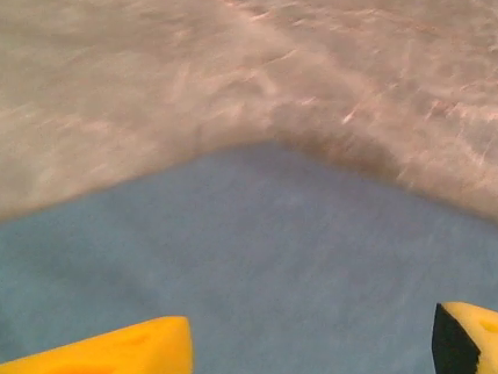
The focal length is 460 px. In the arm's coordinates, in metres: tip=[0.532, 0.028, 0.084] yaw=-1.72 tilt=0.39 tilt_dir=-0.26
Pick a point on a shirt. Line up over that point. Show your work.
Shirt: pixel (300, 273)
Where the gripper would land: (304, 246)
Gap right in the image ≈ -0.002 m
Gap up in the image ≈ -0.010 m
Image right, in the arm's axes = (cos(yaw), sin(yaw)) = (cos(-1.72), sin(-1.72)) = (-0.149, -0.989)
Image up, in the arm's axes = (-sin(yaw), cos(yaw)) = (0.989, -0.149)
Move = gap right * image right + gap up * image up = -0.002 * (-0.149, -0.989) + (-0.010) * (0.989, -0.149) = (-0.010, 0.003) m
Target = tip + move = (0.532, 0.028) + (-0.010, 0.003) = (0.522, 0.031) m
Length of the move = sqrt((-0.010)^2 + 0.003^2) = 0.010 m
Lined up to begin with (within 0.02 m)? 0.010 < 0.02, so yes
